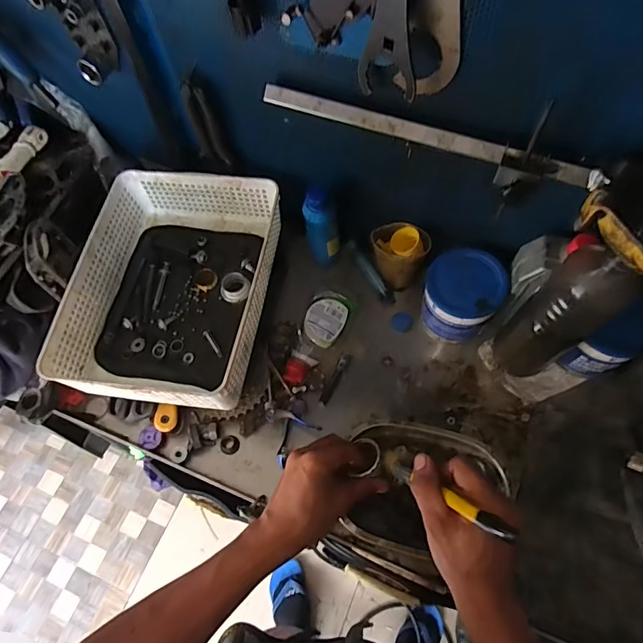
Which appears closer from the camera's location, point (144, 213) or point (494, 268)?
point (494, 268)

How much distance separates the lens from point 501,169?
0.46 meters

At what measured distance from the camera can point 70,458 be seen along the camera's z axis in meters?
1.51

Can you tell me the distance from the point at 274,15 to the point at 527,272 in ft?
1.29

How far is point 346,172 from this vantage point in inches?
24.59

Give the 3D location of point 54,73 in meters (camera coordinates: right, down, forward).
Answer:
(-0.395, -0.365, 0.695)

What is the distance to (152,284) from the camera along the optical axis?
0.67m

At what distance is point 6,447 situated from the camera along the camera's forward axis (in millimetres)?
1503

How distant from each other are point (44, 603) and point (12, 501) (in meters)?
0.34

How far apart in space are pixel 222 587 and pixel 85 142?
70.1 centimetres

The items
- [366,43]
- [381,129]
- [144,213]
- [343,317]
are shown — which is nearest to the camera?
[366,43]

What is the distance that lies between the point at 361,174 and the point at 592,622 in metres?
0.61

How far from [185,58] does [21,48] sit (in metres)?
0.28

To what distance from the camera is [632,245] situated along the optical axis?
34.6 centimetres

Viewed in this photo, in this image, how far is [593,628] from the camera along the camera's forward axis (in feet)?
1.55

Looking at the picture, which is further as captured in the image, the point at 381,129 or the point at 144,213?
the point at 144,213

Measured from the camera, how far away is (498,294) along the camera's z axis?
57.1cm

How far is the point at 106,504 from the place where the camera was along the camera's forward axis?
1389 mm

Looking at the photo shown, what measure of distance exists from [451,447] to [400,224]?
0.31 meters

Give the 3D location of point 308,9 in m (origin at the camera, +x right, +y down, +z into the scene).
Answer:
(-0.011, -0.288, 0.436)

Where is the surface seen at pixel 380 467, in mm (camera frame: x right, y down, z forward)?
(63, 155, 463)

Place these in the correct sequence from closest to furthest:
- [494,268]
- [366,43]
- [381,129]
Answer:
[366,43]
[381,129]
[494,268]

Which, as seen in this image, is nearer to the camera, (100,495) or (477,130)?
(477,130)
